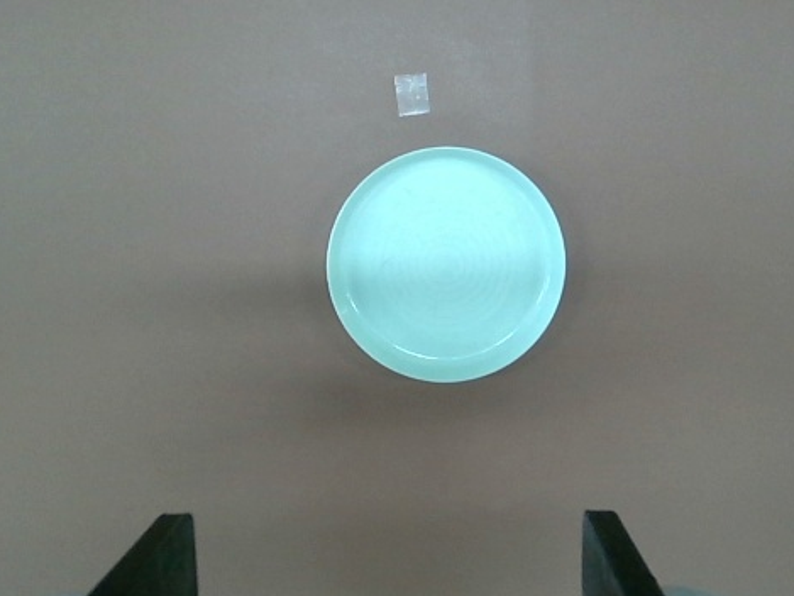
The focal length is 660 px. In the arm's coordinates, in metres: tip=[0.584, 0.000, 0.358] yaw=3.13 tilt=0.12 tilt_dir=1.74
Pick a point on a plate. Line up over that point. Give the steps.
Plate: at (446, 249)
Where the gripper would land: (406, 263)
Error right in the picture ≈ 0.031 m
Error up in the picture ≈ 0.010 m
Picture right, in the arm's axes = (cos(yaw), sin(yaw)) = (cos(3.13), sin(3.13)) = (-1.000, 0.012)
Picture up, in the arm's axes = (-sin(yaw), cos(yaw)) = (-0.012, -1.000)
Move = error right × picture right + error up × picture up = 0.031 × (-1.000, 0.012) + 0.010 × (-0.012, -1.000) = (-0.031, -0.010) m
Target = tip + move = (0.584, 0.000) + (-0.031, -0.010) = (0.553, -0.010) m
Length of the move = √((-0.031)² + (-0.010)²) = 0.033 m
Lined up before moving (within 0.02 m)? 0.033 ≥ 0.02, so no
